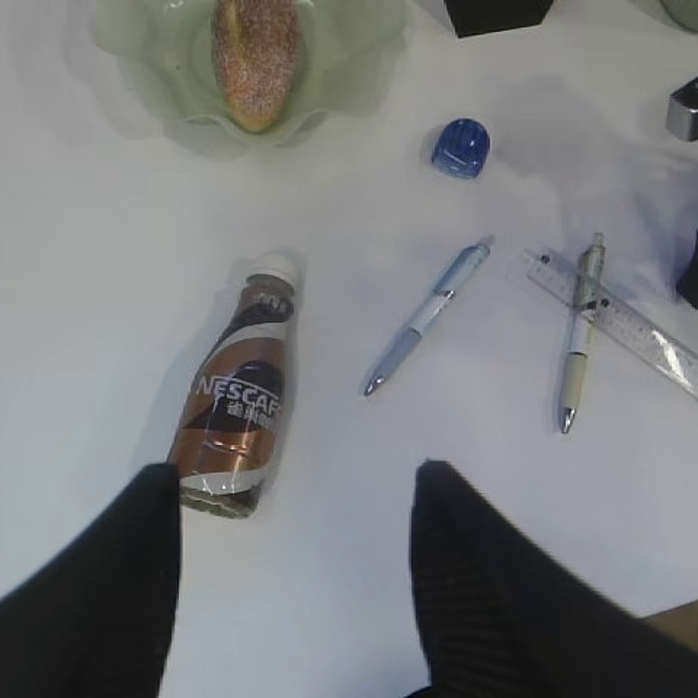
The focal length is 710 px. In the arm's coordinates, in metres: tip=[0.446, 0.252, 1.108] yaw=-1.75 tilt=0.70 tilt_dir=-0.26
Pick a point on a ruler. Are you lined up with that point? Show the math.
Ruler: pixel (551, 272)
Spot straight below the gripper: (250, 553)
Offset right in the picture ≈ 0.206 m
Offset up in the picture ≈ 0.190 m
Picture right, in the arm's axes = (cos(yaw), sin(yaw)) = (cos(-1.75), sin(-1.75)) = (-0.178, -0.984)
Picture up, in the arm's axes = (-sin(yaw), cos(yaw)) = (0.984, -0.178)
Move = offset right × picture right + offset up × picture up = 0.206 × (-0.178, -0.984) + 0.190 × (0.984, -0.178) = (0.150, -0.237) m
New position = tip + move = (0.446, 0.252) + (0.150, -0.237) = (0.596, 0.015) m
Length of the move = √(0.150² + (-0.237)²) = 0.280 m
Lined up (within 0.02 m)? 0.280 ≥ 0.02, so no
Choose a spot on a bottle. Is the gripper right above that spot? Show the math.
Bottle: pixel (229, 425)
Spot straight below the gripper: (250, 553)
Offset right in the picture ≈ -0.015 m
Offset up in the picture ≈ 0.066 m
Picture right, in the arm's axes = (cos(yaw), sin(yaw)) = (cos(-1.75), sin(-1.75)) = (-0.178, -0.984)
Picture up, in the arm's axes = (-sin(yaw), cos(yaw)) = (0.984, -0.178)
Move = offset right × picture right + offset up × picture up = -0.015 × (-0.178, -0.984) + 0.066 × (0.984, -0.178) = (0.068, 0.003) m
New position = tip + move = (0.446, 0.252) + (0.068, 0.003) = (0.514, 0.255) m
Length of the move = √(0.068² + 0.003²) = 0.068 m
Lined up (within 0.02 m)? 0.068 ≥ 0.02, so no
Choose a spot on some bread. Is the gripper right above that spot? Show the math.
Bread: pixel (255, 32)
Spot straight below the gripper: (250, 553)
Offset right in the picture ≈ -0.006 m
Offset up in the picture ≈ 0.331 m
Picture right, in the arm's axes = (cos(yaw), sin(yaw)) = (cos(-1.75), sin(-1.75)) = (-0.178, -0.984)
Picture up, in the arm's axes = (-sin(yaw), cos(yaw)) = (0.984, -0.178)
Move = offset right × picture right + offset up × picture up = -0.006 × (-0.178, -0.984) + 0.331 × (0.984, -0.178) = (0.327, -0.053) m
New position = tip + move = (0.446, 0.252) + (0.327, -0.053) = (0.773, 0.199) m
Length of the move = √(0.327² + (-0.053)²) = 0.331 m
Lined up (within 0.02 m)? 0.331 ≥ 0.02, so no
